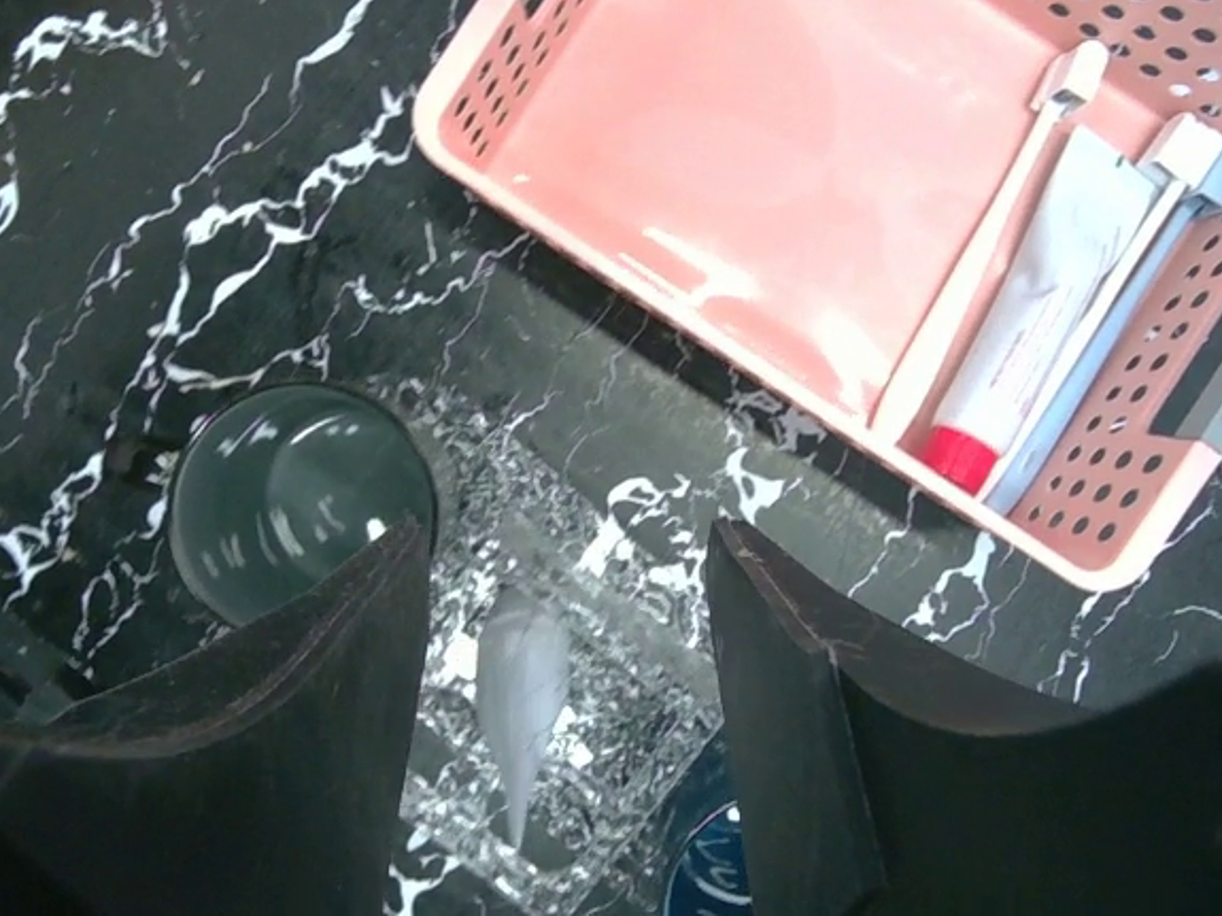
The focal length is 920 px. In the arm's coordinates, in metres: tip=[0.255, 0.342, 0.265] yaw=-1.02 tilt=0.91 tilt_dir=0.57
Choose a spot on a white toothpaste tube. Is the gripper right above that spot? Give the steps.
White toothpaste tube: pixel (1095, 194)
Where the gripper would land: (569, 479)
Error right in the image ~ 0.219 m
Error up in the image ~ 0.116 m
Image right, in the arm's axes = (cos(yaw), sin(yaw)) = (cos(-1.02), sin(-1.02)) = (0.523, -0.852)
Image up, in the arm's axes = (-sin(yaw), cos(yaw)) = (0.852, 0.523)
Move = error right * image right + error up * image up = 0.219 * (0.523, -0.852) + 0.116 * (0.852, 0.523) = (0.213, -0.126) m
Target = tip + move = (0.255, 0.342) + (0.213, -0.126) = (0.468, 0.216) m
Distance to move = sqrt(0.213**2 + (-0.126)**2) = 0.247 m
Lined up (within 0.02 m)? 0.247 >= 0.02, so no
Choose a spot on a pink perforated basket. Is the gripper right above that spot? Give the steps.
Pink perforated basket: pixel (727, 92)
Where the gripper would land: (569, 479)
Error right in the image ~ 0.069 m
Error up in the image ~ 0.164 m
Image right, in the arm's axes = (cos(yaw), sin(yaw)) = (cos(-1.02), sin(-1.02)) = (0.523, -0.852)
Image up, in the arm's axes = (-sin(yaw), cos(yaw)) = (0.852, 0.523)
Move = error right * image right + error up * image up = 0.069 * (0.523, -0.852) + 0.164 * (0.852, 0.523) = (0.176, 0.027) m
Target = tip + move = (0.255, 0.342) + (0.176, 0.027) = (0.431, 0.369) m
Distance to move = sqrt(0.176**2 + 0.027**2) = 0.178 m
Lined up (within 0.02 m)? 0.178 >= 0.02, so no
